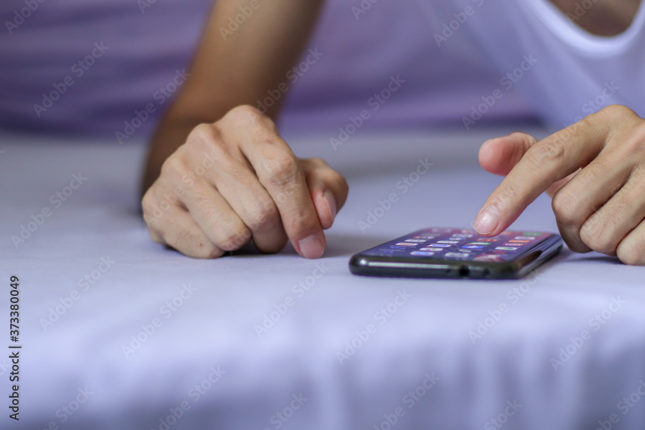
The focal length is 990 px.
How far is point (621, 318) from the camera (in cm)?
39.1
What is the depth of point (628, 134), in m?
0.47
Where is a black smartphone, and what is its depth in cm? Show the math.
Location: (458, 255)
Endpoints: (349, 261), (560, 247)
Span in pixels = sqrt((560 - 349)^2 + (261 - 247)^2) = 211 px
True span: about 9.4 cm
Distance = focal length * true span / span in pixels = 990 * 9.4 / 211 = 44.1 cm
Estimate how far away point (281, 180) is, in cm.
47.9
